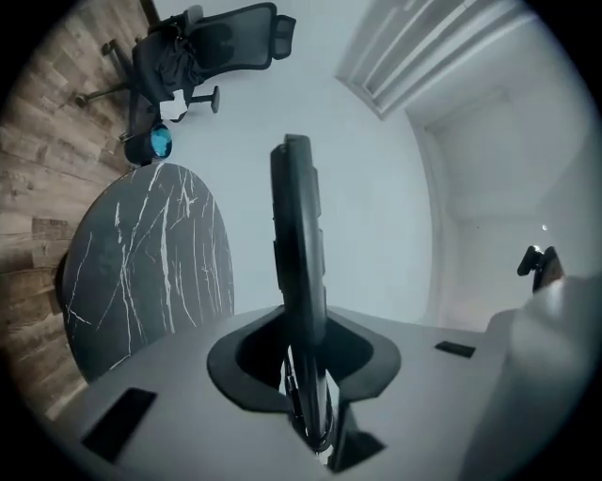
1. The spot at <189, 288> or the spot at <419, 298>, farther from camera?
spot at <419, 298>
2. By how much does the camera's distance to the spot at <357, 175> exceed its distance to the spot at <217, 281>? In inches, please. Number only.
15.4
3. The spot at <399, 277> is how far from the camera? In inches, please. Number only.
40.7
4. Would you say the spot at <378, 213> sits under 20 inches away from the camera? Yes or no?
no
